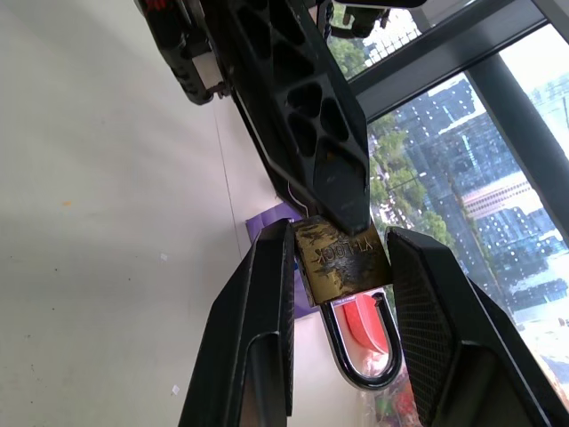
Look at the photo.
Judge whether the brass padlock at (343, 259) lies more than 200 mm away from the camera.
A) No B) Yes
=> A)
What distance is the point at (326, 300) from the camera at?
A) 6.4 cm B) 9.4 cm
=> B)
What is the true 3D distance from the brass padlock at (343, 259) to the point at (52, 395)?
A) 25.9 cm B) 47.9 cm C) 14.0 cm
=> C)
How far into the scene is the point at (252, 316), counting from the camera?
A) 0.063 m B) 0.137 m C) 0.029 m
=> A)
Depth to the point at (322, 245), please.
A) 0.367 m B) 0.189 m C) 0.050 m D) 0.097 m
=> D)
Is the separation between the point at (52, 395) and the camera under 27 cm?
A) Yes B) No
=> A)
